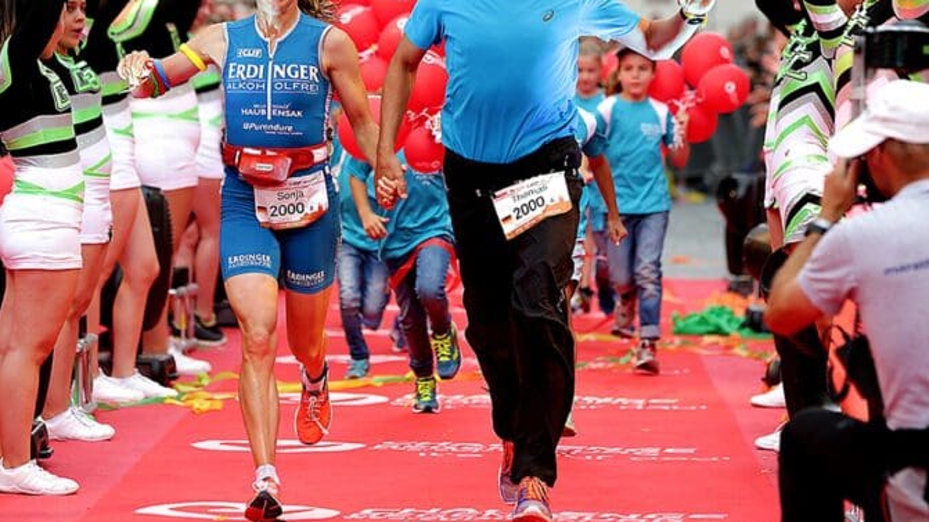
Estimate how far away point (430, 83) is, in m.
18.062
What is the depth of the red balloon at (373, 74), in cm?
1929.7
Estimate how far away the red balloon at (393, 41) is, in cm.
1900.0
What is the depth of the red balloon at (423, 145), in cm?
1882.8
